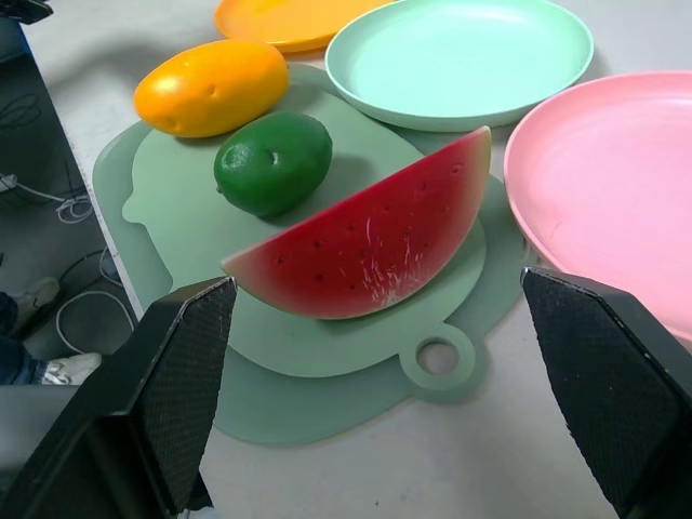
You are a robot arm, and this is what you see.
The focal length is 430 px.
Find out if the spot at <662, 248> is farther than 500 millimeters from the camera
Answer:
no
So how far away from us is the spot at <307, 205> in this picture?
Answer:
~260 millimeters
Depth reading at the spot at <156, 274>?
Answer:
~252 millimeters
